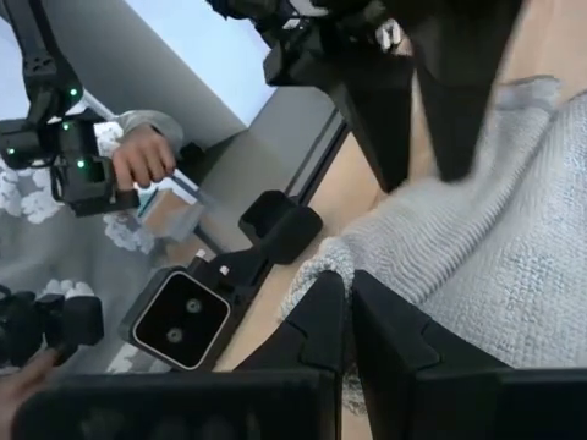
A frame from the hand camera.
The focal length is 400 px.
Of the surface at x=432, y=256 and the surface at x=257, y=417, the lower depth value goes to the surface at x=257, y=417.
Of the surface at x=390, y=109 and the surface at x=191, y=362, the lower depth value goes to the surface at x=390, y=109.
The camera is separated from the surface at x=472, y=144 by 15 cm.
Looking through the camera, the surface at x=494, y=66 is about 14 cm away.
The distance between the lens and the surface at x=446, y=84 is 14 cm.
